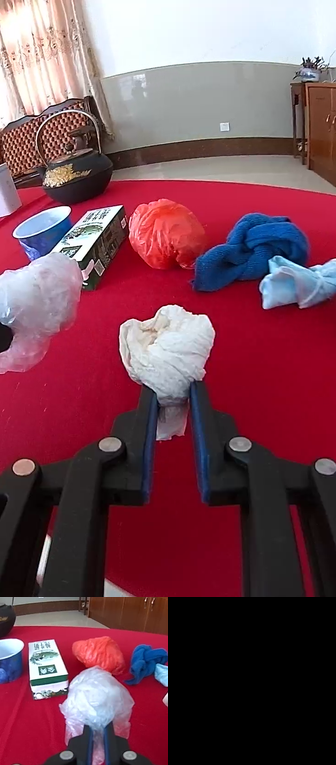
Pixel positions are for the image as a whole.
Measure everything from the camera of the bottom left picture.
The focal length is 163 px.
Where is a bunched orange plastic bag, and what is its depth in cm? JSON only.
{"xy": [99, 653], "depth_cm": 24.9}
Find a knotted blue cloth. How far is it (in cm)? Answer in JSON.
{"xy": [146, 663], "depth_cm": 28.4}
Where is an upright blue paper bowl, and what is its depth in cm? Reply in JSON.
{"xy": [2, 663], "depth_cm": 21.7}
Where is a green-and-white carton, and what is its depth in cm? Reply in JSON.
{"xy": [46, 666], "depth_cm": 22.8}
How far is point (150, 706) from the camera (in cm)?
23.2
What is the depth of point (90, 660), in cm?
25.4
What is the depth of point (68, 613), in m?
2.51
